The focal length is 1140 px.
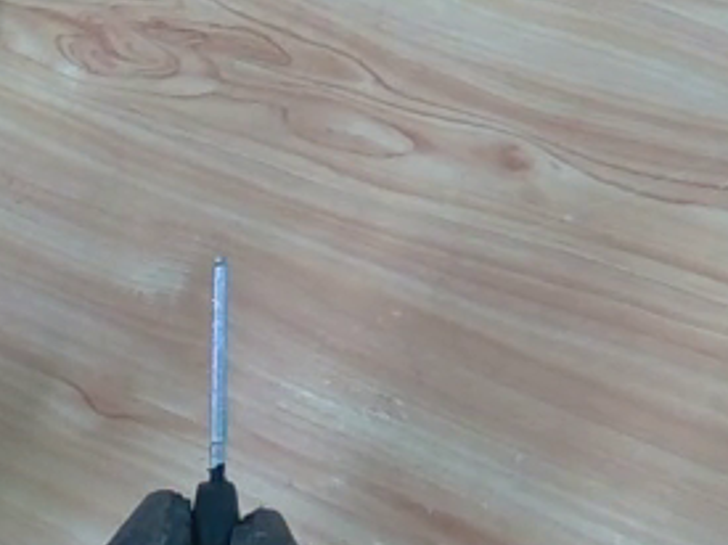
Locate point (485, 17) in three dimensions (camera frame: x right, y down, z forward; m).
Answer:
(0.038, -0.080, 0.376)

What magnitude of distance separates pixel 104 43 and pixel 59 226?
0.066 meters

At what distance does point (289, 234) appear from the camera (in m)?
0.363

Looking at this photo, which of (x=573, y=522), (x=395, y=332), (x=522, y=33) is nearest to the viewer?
(x=573, y=522)

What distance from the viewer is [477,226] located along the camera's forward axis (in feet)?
1.166

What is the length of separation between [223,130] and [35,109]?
68 mm

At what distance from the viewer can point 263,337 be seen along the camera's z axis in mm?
354

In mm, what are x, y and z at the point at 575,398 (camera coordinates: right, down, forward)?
(61, 37, 337)

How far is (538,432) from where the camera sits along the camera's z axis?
0.335 m

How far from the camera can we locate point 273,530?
0.130m

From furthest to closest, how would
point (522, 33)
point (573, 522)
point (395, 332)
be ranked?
point (522, 33), point (395, 332), point (573, 522)

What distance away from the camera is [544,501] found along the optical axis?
0.329 meters

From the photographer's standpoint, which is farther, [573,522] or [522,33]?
[522,33]

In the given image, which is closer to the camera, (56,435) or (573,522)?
(573,522)

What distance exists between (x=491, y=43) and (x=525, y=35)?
0.035 feet

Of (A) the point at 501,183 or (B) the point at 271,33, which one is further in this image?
(B) the point at 271,33

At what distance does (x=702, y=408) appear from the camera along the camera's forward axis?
331 millimetres

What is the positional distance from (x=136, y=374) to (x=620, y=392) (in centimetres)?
14.8

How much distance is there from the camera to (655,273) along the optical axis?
345 mm

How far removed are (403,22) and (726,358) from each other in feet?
0.479

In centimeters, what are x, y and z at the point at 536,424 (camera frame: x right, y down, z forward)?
(5.0, 4.5, 33.6)

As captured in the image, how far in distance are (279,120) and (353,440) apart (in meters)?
0.108

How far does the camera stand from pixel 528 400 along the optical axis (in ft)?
1.109
